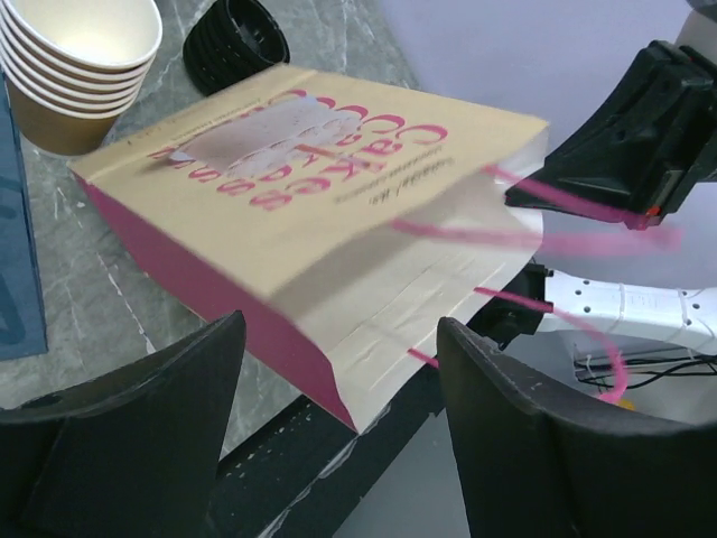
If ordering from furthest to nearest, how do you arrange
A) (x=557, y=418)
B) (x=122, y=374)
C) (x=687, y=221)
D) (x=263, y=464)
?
1. (x=687, y=221)
2. (x=263, y=464)
3. (x=122, y=374)
4. (x=557, y=418)

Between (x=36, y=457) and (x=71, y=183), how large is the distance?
397mm

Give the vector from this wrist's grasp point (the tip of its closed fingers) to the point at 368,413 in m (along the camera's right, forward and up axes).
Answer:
(0.012, 0.086, -0.058)

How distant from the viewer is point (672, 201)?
0.278 metres

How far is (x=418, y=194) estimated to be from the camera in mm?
221

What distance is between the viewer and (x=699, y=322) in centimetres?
45.7

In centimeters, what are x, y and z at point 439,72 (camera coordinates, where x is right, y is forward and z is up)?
(14.8, 77.9, 35.6)

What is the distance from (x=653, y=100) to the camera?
0.255m

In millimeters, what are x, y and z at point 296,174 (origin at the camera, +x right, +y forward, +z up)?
(-35, 254, 56)

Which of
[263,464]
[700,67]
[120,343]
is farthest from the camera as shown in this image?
[263,464]

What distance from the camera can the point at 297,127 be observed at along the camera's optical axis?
0.305 m

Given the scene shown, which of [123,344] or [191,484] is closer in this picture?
[191,484]

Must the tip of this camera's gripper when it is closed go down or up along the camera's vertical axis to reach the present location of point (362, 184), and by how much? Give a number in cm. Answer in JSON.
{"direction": "up", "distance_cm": 6.4}

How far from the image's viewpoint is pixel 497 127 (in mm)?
262

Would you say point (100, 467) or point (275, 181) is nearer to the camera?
point (100, 467)

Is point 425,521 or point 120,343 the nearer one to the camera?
point 120,343

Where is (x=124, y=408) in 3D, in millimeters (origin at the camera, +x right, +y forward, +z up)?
(-40, 74, -23)

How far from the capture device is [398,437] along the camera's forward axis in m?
0.510

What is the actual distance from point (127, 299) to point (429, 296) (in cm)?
26.3

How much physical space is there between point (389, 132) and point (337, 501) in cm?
36.2

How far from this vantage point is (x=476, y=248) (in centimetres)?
30.8

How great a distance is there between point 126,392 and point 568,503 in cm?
7.5

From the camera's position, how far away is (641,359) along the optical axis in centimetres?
73.4

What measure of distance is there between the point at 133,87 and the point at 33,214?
5.43 inches

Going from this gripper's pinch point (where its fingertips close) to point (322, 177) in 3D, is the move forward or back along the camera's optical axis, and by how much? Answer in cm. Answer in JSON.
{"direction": "forward", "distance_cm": 9.5}

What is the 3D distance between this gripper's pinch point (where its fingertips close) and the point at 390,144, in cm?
14.8

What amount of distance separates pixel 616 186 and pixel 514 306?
0.233 meters
